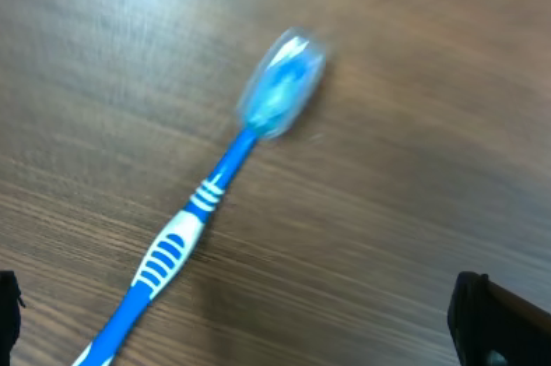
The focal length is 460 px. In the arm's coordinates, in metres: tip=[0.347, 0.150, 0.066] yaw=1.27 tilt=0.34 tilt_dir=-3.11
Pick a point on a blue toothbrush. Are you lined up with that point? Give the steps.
Blue toothbrush: pixel (281, 85)
Spot straight below the gripper: (257, 194)
Gap right in the picture ≈ 0.008 m
Gap up in the picture ≈ 0.041 m
Picture right, in the arm's axes = (cos(yaw), sin(yaw)) = (cos(1.27), sin(1.27)) = (0.296, 0.955)
Picture up, in the arm's axes = (-sin(yaw), cos(yaw)) = (-0.955, 0.296)
Move = gap right × picture right + gap up × picture up = 0.008 × (0.296, 0.955) + 0.041 × (-0.955, 0.296) = (-0.037, 0.020) m
New position = tip + move = (0.347, 0.150) + (-0.037, 0.020) = (0.310, 0.170) m
Length of the move = √((-0.037)² + 0.020²) = 0.042 m
Lined up (within 0.02 m)? 0.042 ≥ 0.02, so no
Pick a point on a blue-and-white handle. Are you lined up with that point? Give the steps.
Blue-and-white handle: pixel (175, 242)
Spot straight below the gripper: (257, 194)
Gap right in the picture ≈ -0.028 m
Gap up in the picture ≈ -0.016 m
Picture right, in the arm's axes = (cos(yaw), sin(yaw)) = (cos(1.27), sin(1.27)) = (0.296, 0.955)
Picture up, in the arm's axes = (-sin(yaw), cos(yaw)) = (-0.955, 0.296)
Move = gap right × picture right + gap up × picture up = -0.028 × (0.296, 0.955) + (-0.016) × (-0.955, 0.296) = (0.007, -0.031) m
New position = tip + move = (0.347, 0.150) + (0.007, -0.031) = (0.354, 0.119) m
Length of the move = √(0.007² + (-0.031)²) = 0.032 m
Lined up (within 0.02 m)? 0.032 ≥ 0.02, so no
